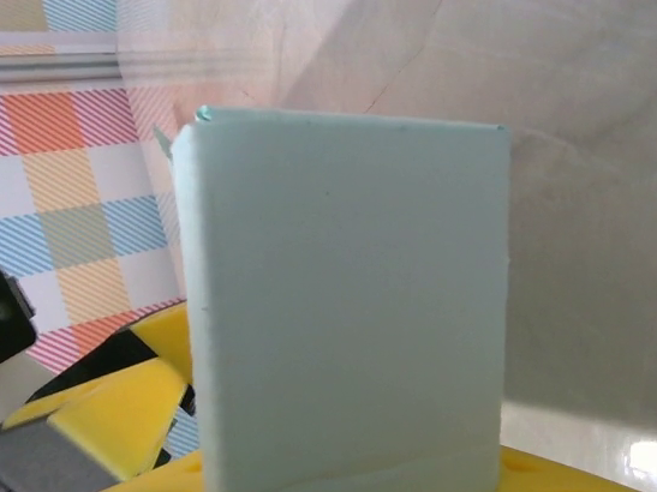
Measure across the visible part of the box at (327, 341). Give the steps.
Real size ≈ 4.2 cm
Endpoints: (191, 341), (503, 341)
Size in the image = 503 − 191 = 312 px
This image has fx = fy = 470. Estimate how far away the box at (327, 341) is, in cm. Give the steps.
Distance from the camera = focal length × real size / size in the image = 470 × 4.2 / 312 = 6.3 cm
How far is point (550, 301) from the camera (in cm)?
11.4
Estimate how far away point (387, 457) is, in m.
0.064
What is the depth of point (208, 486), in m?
0.060
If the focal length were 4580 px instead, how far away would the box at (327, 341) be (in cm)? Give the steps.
Distance from the camera = focal length × real size / size in the image = 4580 × 4.2 / 312 = 61.7 cm
